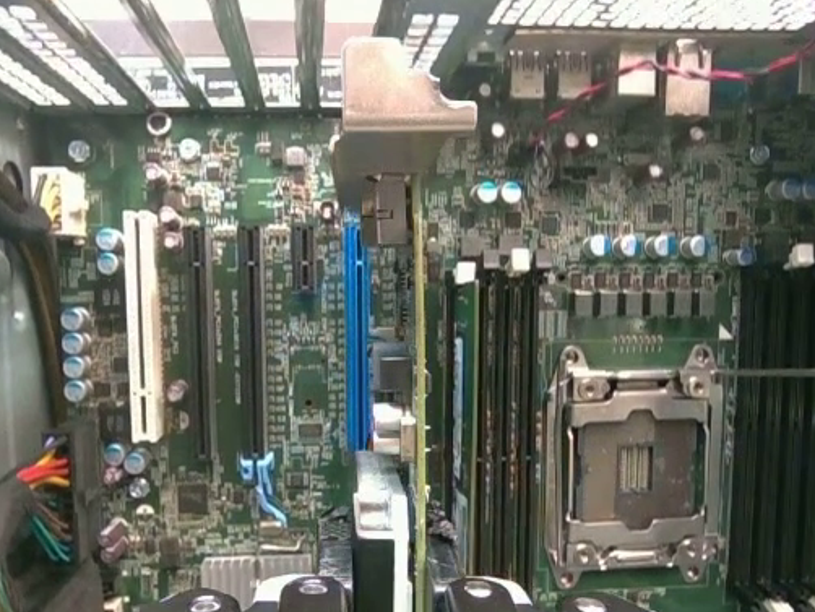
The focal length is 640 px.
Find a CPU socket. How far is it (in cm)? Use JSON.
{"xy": [633, 435], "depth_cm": 26.3}
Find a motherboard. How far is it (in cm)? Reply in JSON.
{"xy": [604, 241], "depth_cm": 25.0}
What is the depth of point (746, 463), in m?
0.27
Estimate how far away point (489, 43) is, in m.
0.22
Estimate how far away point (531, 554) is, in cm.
26.2
